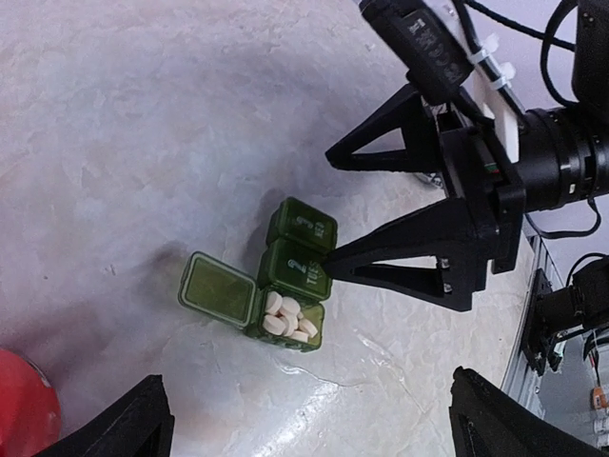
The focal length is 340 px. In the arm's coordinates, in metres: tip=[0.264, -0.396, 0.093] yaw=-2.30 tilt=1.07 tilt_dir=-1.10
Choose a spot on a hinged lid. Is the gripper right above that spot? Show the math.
Hinged lid: at (219, 290)
Spot straight below the gripper: (218, 394)
Offset right in the image ≈ -0.009 m
Offset up in the image ≈ 0.052 m
Image right, in the arm's axes = (cos(yaw), sin(yaw)) = (cos(-2.30), sin(-2.30)) = (-0.666, -0.746)
Image up, in the arm's axes = (-sin(yaw), cos(yaw)) = (0.746, -0.666)
Move = offset right × image right + offset up × image up = -0.009 × (-0.666, -0.746) + 0.052 × (0.746, -0.666) = (0.045, -0.028) m
Target = tip + move = (0.264, -0.396) + (0.045, -0.028) = (0.309, -0.424) m
Length of the move = √(0.045² + (-0.028)²) = 0.053 m
Lined up (within 0.02 m)? 0.053 ≥ 0.02, so no
